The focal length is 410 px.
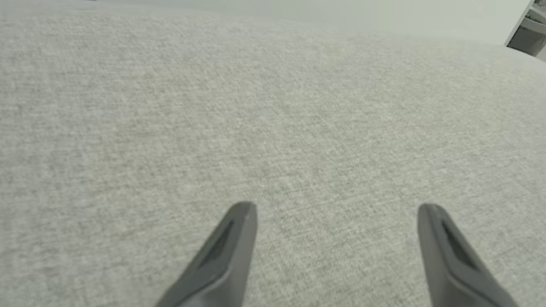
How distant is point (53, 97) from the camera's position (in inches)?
6.01

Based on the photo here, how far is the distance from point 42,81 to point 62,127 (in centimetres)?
3.1

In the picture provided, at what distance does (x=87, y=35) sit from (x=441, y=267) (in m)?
0.19

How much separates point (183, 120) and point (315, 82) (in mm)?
85

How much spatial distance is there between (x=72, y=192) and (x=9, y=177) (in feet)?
0.06

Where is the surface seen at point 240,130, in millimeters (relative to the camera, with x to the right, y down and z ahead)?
(-12, -9, 163)

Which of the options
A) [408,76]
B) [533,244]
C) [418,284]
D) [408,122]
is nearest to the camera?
[418,284]

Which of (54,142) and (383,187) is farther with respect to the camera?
(383,187)

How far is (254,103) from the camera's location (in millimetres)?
182

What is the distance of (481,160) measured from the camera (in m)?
0.19

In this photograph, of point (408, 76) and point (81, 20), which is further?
point (408, 76)

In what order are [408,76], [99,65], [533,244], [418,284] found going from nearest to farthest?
1. [418,284]
2. [533,244]
3. [99,65]
4. [408,76]

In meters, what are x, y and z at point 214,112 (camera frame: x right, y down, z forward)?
(-0.023, -0.016, 0.168)

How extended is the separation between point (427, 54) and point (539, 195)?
17.6 centimetres

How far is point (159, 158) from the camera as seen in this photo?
0.455 ft

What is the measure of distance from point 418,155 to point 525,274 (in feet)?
0.23

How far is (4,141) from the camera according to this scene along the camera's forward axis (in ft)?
0.43

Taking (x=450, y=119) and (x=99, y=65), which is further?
(x=450, y=119)

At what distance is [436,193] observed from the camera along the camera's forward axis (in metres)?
0.16

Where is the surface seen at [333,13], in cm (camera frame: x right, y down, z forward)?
(10.8, -24.0, 70.1)

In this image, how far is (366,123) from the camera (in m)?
0.19

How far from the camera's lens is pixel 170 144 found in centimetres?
14.6

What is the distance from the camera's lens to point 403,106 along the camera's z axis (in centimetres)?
21.9
